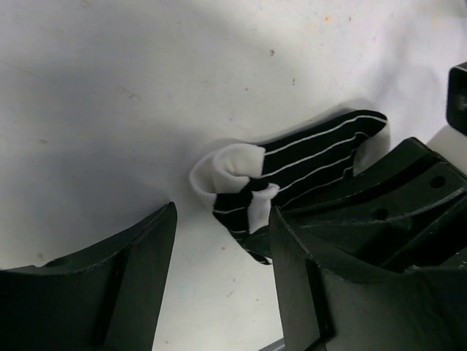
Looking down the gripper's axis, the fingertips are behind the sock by 1.8 centimetres.
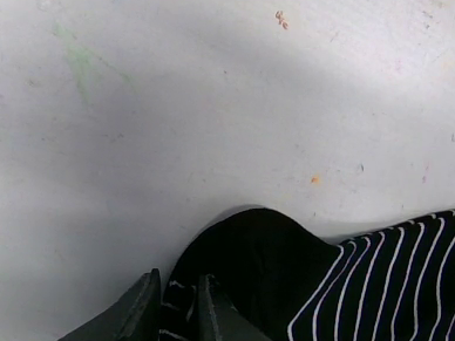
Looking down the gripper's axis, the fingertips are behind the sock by 2.4 centimetres.
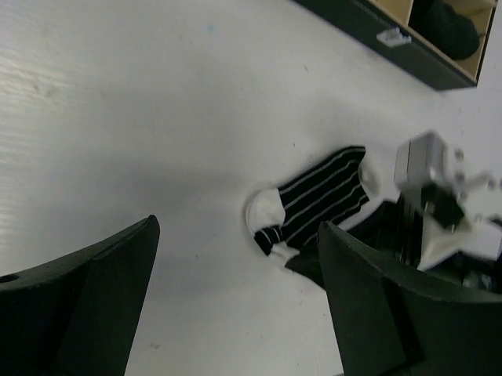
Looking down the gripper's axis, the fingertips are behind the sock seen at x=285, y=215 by 9.6 centimetres.
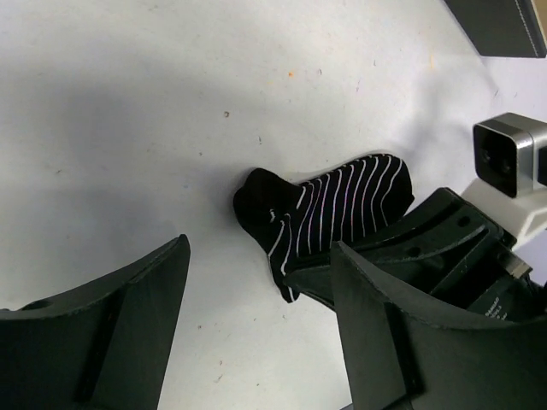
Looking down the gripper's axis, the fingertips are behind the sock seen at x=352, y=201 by 7.6 centimetres.
